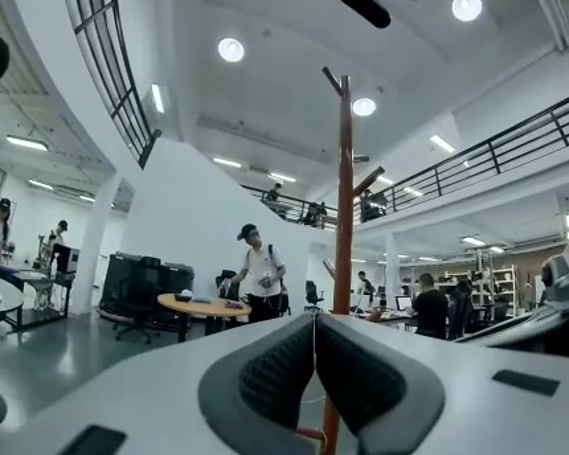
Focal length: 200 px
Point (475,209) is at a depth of 2884 mm.
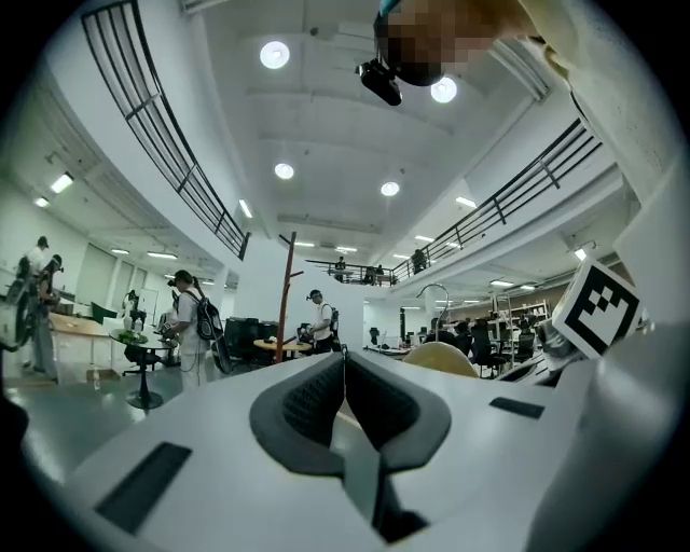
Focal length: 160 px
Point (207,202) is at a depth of 2890 mm.
